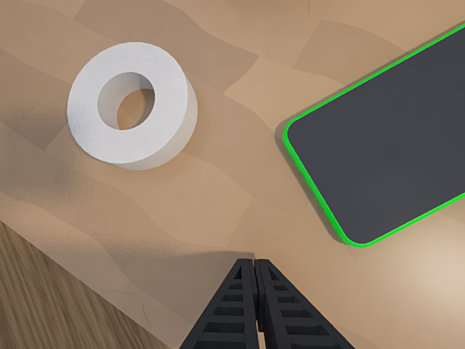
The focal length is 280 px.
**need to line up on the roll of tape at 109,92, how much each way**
Left: 7.8 centimeters, up: 8.9 centimeters.

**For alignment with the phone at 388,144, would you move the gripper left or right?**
Right.

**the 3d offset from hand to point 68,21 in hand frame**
Left: 11.6 centimeters, up: 14.0 centimeters, forward: 6.6 centimeters.

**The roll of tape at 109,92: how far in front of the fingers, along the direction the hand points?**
3.3 centimeters.

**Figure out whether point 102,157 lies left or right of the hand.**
Left.

